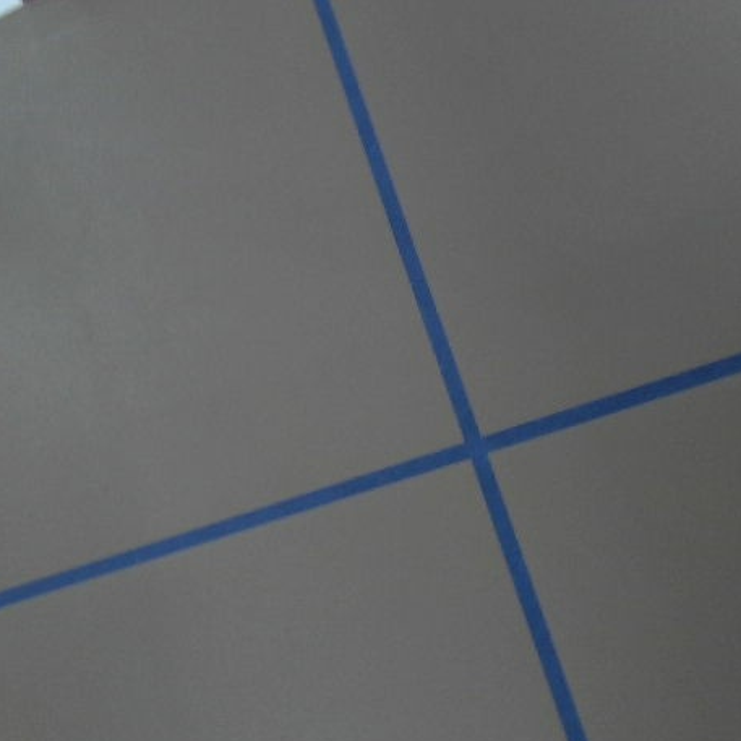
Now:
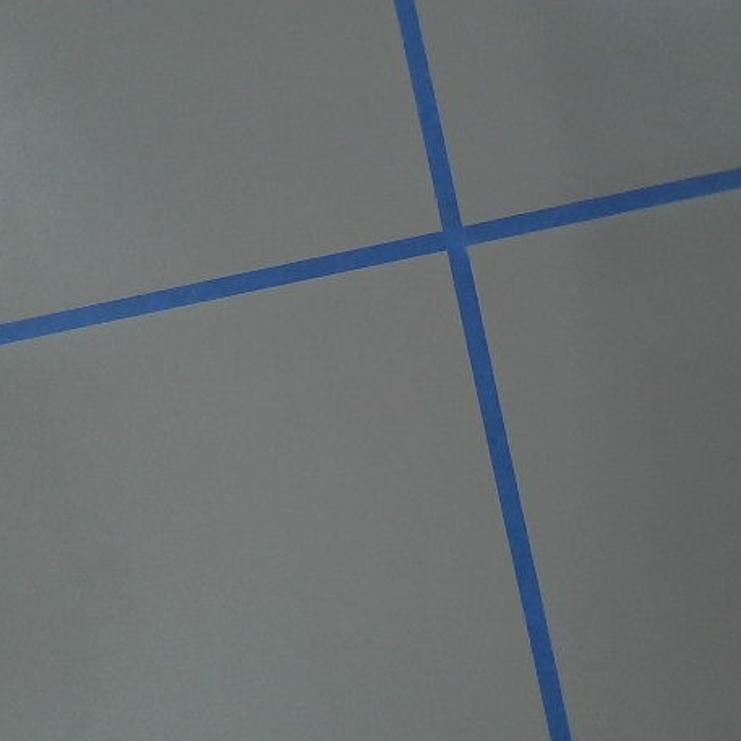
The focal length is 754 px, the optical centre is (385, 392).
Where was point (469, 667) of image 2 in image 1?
out of view
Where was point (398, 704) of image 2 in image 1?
out of view
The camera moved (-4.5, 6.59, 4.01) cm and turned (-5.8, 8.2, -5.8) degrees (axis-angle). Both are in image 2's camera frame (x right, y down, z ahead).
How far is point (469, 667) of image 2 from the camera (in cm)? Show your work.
Match in image 1: out of view, so can't triangulate
Depth by eye ≈ 36.8 cm
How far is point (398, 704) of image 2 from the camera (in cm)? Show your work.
Match in image 1: out of view, so can't triangulate
Depth by eye ≈ 36.9 cm
